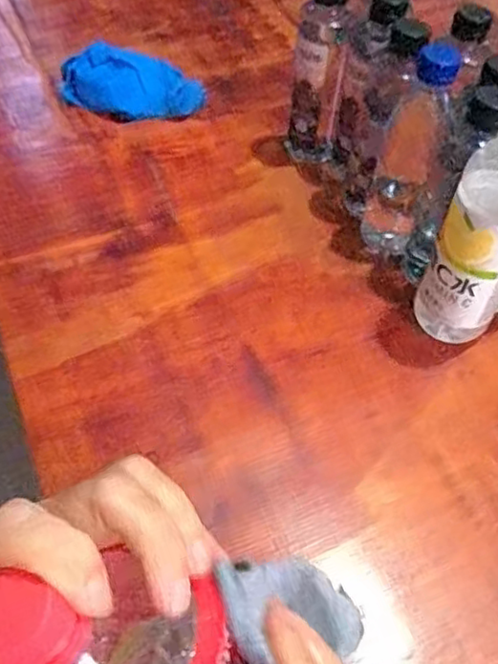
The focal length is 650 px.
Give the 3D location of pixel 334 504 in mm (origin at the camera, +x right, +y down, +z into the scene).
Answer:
(59, 121, 449)

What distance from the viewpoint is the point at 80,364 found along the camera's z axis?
0.516 m

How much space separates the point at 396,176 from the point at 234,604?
466 mm

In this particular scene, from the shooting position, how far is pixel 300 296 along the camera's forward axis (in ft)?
1.884

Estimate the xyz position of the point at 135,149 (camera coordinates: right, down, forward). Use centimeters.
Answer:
(-11.9, -19.1, 69.6)

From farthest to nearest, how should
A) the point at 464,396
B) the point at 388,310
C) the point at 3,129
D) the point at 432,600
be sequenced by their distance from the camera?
the point at 3,129 > the point at 388,310 > the point at 464,396 > the point at 432,600

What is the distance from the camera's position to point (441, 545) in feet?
1.431

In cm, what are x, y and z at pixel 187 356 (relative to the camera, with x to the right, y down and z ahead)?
(-4.9, 2.0, 52.4)

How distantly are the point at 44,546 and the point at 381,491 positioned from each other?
0.309 m

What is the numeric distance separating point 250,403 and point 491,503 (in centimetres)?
19.0

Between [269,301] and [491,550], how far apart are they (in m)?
0.265

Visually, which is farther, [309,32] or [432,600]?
[309,32]

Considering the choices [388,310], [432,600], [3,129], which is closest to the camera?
[432,600]

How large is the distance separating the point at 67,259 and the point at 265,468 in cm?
26.8

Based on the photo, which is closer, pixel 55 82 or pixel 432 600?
pixel 432 600

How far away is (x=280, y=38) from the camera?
90.1 centimetres

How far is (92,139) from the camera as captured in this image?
0.702 m

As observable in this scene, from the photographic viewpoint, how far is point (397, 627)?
40.1 cm

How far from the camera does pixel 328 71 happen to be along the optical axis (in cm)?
61.6

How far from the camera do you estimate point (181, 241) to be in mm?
610

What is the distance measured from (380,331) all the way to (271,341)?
96 mm

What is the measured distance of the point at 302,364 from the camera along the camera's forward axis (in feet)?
1.729

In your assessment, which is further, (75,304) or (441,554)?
(75,304)
